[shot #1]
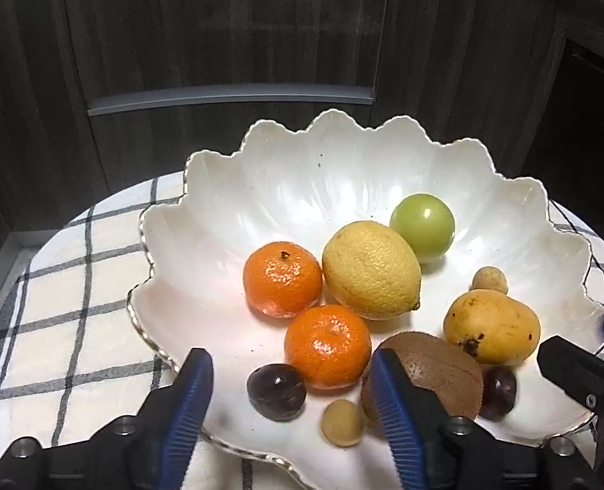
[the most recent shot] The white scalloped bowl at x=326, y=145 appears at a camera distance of 11.8 in.
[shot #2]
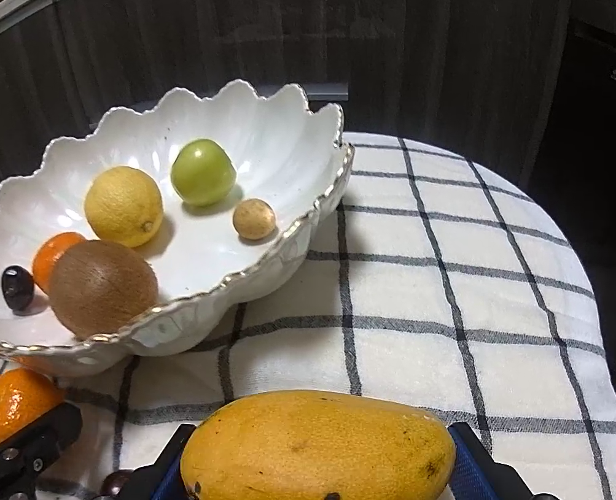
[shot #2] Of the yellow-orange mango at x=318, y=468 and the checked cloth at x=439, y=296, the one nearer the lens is the yellow-orange mango.
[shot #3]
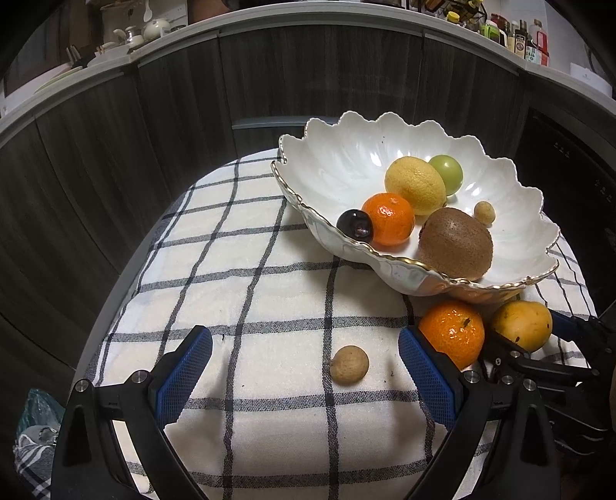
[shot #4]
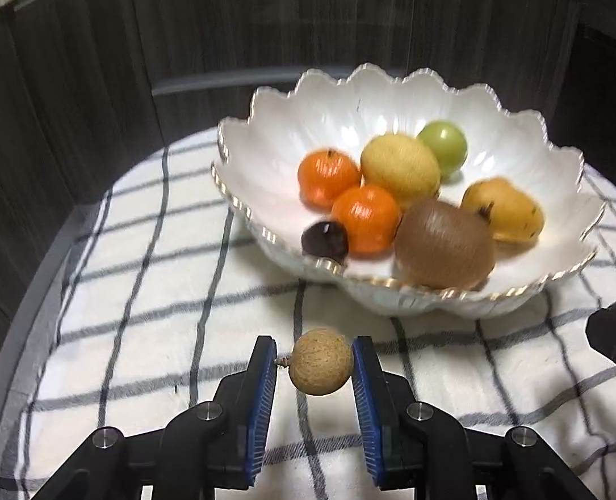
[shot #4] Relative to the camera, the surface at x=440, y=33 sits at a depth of 24.3 in.
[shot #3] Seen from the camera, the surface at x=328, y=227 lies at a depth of 5.0 in.
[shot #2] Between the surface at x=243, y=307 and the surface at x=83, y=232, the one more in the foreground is the surface at x=243, y=307.
